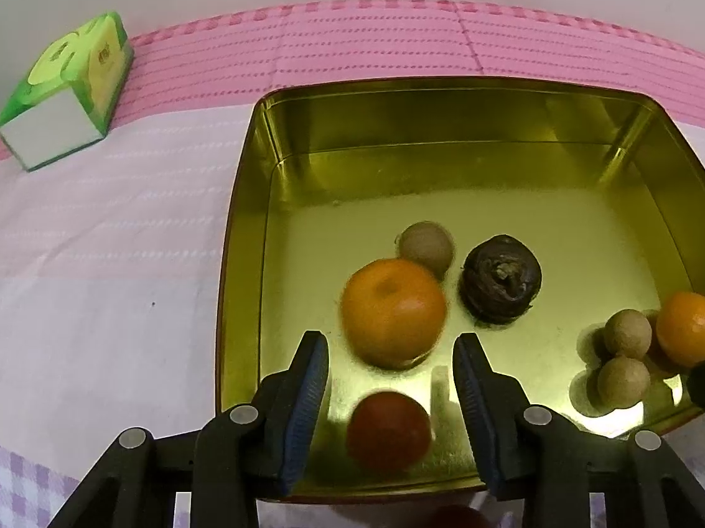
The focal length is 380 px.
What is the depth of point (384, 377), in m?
0.153
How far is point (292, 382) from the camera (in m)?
0.090
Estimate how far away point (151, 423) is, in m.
0.136
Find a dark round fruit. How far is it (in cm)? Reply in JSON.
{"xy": [387, 437], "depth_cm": 11.6}
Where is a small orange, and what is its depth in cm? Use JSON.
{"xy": [394, 305], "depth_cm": 13.5}
